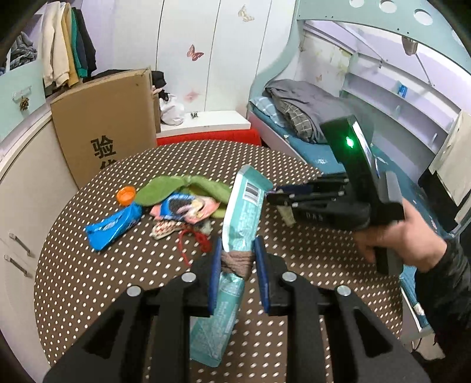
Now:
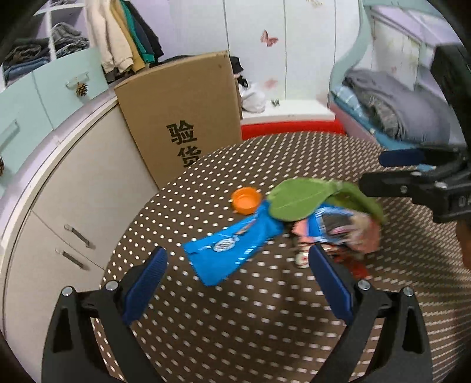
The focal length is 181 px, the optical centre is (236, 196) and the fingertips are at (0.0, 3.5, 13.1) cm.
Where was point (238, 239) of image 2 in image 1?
[117, 222]
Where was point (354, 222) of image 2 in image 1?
[192, 203]
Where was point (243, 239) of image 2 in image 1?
[119, 221]
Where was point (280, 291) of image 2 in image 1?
[136, 253]
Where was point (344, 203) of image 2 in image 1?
[196, 192]
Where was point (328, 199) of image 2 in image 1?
[182, 189]
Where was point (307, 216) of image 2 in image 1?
[160, 202]
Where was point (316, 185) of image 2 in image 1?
[172, 180]
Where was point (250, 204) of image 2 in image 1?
[127, 197]
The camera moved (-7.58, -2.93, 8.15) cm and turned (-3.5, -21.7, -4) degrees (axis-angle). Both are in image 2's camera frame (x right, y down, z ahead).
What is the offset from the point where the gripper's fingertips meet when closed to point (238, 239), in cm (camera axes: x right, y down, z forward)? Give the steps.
In image 1: (117, 222)
Lens distortion: too large to triangulate
Depth by eye ~ 16.2 cm
Right of the camera = (x - centre x) * depth / focal length = (238 - 236) * 16.2 / 181 = 0.2 cm
Down from the camera = (y - centre y) * depth / focal length = (239 - 196) * 16.2 / 181 = 3.8 cm
From the fingertips = (right, down, depth) - fingertips = (0.2, 3.8, 16.2) - (0.0, 3.5, 13.1) = (0.2, 0.3, 3.1) cm
Is that point where the fingertips would close? no
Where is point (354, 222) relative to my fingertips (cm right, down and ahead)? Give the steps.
In image 1: (192, 203)
Lens distortion: too large to triangulate
Depth by eye ~ 13.8 cm
Right of the camera ~ 10.7 cm
Down from the camera ~ 2.4 cm
From the fingertips = (right, down, depth) - fingertips = (10.7, 2.4, 13.8) - (0.0, 3.5, 13.1) = (10.7, -1.1, 0.7) cm
Is that point where the fingertips would close? no
